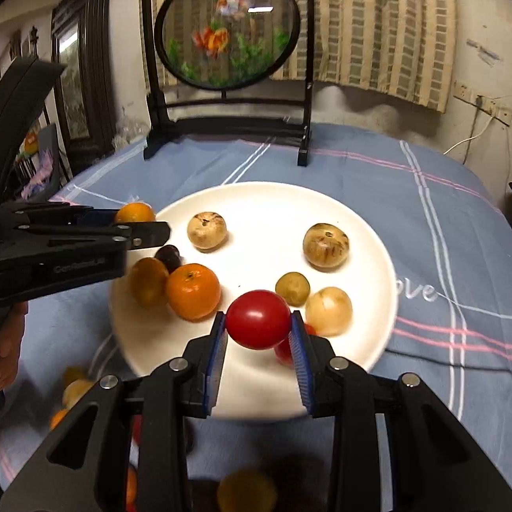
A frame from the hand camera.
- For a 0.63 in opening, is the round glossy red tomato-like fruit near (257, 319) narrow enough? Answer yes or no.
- No
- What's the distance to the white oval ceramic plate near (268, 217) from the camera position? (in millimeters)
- 278 mm
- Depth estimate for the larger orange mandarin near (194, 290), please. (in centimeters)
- 17.7 cm
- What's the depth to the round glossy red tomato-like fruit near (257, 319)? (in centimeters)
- 10.4 cm
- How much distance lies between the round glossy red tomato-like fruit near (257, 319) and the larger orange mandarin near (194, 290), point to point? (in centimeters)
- 8.8 cm
